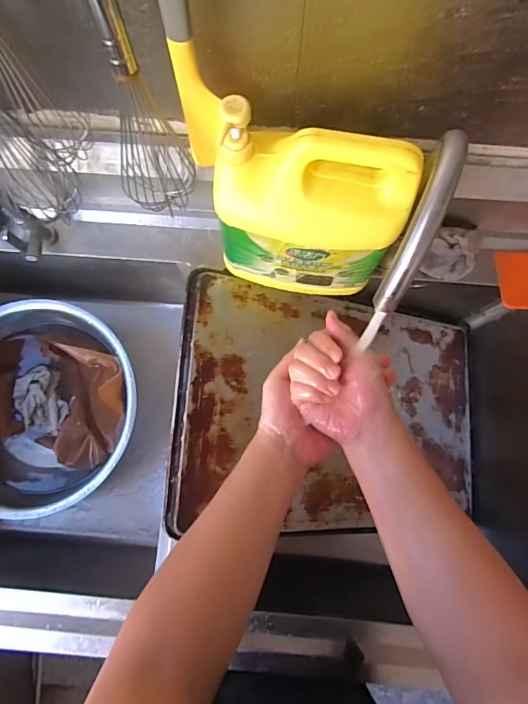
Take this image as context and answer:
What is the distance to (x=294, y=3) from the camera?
0.391 m

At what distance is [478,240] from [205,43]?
1.548 feet

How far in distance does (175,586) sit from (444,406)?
66.9 centimetres

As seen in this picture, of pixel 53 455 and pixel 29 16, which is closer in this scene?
pixel 29 16

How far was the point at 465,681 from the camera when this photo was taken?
36.0 cm

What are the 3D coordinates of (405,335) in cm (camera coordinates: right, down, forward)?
(27.1, -3.2, 83.2)

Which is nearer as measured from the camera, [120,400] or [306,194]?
[306,194]

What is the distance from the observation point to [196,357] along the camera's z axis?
2.065 feet

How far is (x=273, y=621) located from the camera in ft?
2.019

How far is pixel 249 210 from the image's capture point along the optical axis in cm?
49.1

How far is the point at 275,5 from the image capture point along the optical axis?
0.394 m

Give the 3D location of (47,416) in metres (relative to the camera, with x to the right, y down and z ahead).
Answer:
(-0.433, 0.128, 0.855)

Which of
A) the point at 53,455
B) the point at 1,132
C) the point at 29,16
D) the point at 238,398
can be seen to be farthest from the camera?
the point at 53,455

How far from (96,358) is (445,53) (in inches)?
29.31

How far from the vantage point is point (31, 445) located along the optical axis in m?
0.848

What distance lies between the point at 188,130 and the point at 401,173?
261 millimetres

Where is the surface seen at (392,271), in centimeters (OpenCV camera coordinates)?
(11.1, -7.0, 37.5)

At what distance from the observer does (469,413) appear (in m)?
0.889

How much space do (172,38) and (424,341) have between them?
2.186ft

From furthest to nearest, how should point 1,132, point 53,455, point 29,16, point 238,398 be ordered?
point 53,455 > point 238,398 > point 1,132 > point 29,16

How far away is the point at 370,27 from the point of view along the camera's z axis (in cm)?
41.0

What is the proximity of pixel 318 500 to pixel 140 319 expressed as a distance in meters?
0.533

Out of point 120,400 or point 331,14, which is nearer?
point 331,14
